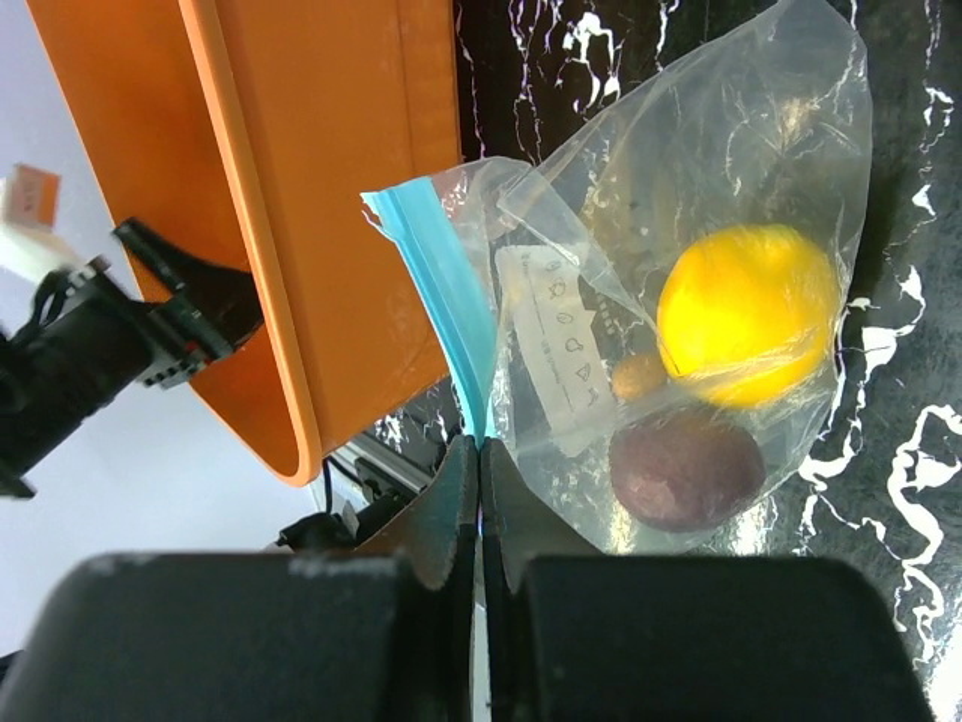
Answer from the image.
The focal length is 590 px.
With the gripper opened to 2 centimeters, will the dark purple fruit at [686, 467] fit between the fingers? Reply YES or NO.
NO
How wide do my fingers need to spread to hold the yellow fruit at [749, 300]? Round it.
7 centimeters
